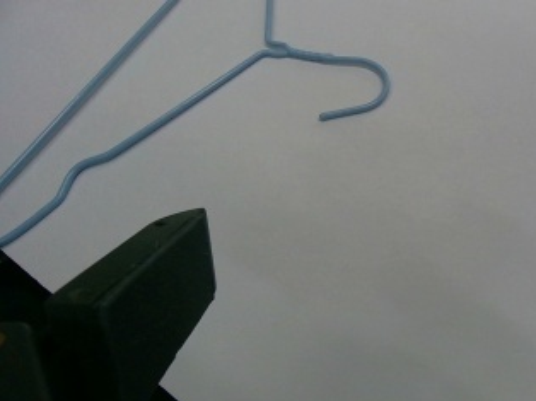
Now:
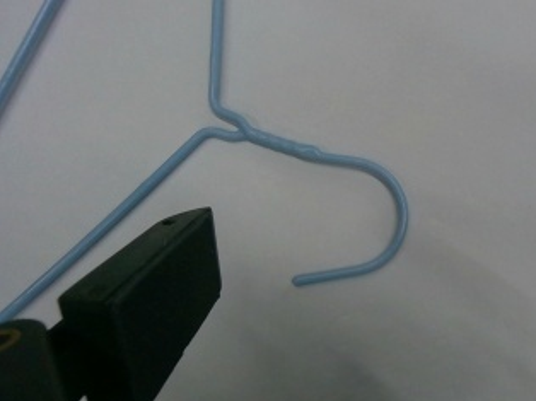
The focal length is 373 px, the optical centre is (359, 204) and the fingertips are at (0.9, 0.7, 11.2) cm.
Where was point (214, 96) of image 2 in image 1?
[268, 32]
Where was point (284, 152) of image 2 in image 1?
[311, 60]
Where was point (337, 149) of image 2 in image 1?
[345, 53]
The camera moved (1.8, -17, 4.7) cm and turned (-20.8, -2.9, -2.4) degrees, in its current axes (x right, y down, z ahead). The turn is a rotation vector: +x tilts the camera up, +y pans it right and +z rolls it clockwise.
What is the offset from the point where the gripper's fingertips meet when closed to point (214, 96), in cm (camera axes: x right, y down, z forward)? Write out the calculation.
Same point in image 1: (268, 32)
Lens distortion: small
Without the rotation = (268, 32) rotated by (20.8, 2.9, 2.4) degrees = (277, -177)
Shift in y = -177 - 96 = -273 px
Pixels from centre = -177 - 204 = -381 px
Depth = (focal length * move down - pixels from centre * move ahead) / shift = (373 * (-17) - (-381) * 4.7) / (-273) = (-6341 - (-1790.7)) / (-273) = -4550.3 / (-273) = 16.7 cm
Right of the camera = (x - centre x) * depth / focal length = (214 - 359) * 16.7 / 373 = -6.5 cm
Down from the camera = (y - centre y) * depth / focal length = (96 - 204) * 16.7 / 373 = -4.8 cm
From the fingertips = (right, down, depth) - fingertips = (-6.5, -4.8, 16.7) - (0.9, 0.7, 11.2) = (-7.4, -5.5, 5.5) cm
Between the fingers? no
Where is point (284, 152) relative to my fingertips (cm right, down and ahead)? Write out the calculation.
Same point in image 1: (311, 60)
Lens distortion: small
Without the rotation = (311, 60) rotated by (20.8, 2.9, 2.4) degrees = (331, -131)
Shift in y = -131 - 152 = -283 px
Pixels from centre = -131 - 204 = -335 px
Depth = (focal length * move down - pixels from centre * move ahead) / shift = (373 * (-17) - (-335) * 4.7) / (-283) = (-6341 - (-1574.5)) / (-283) = -4766.5 / (-283) = 16.8 cm
Right of the camera = (x - centre x) * depth / focal length = (284 - 359) * 16.8 / 373 = -3.4 cm
Down from the camera = (y - centre y) * depth / focal length = (152 - 204) * 16.8 / 373 = -2.3 cm
From the fingertips = (right, down, depth) - fingertips = (-3.4, -2.3, 16.8) - (0.9, 0.7, 11.2) = (-4.3, -3.0, 5.6) cm
Between the fingers? no
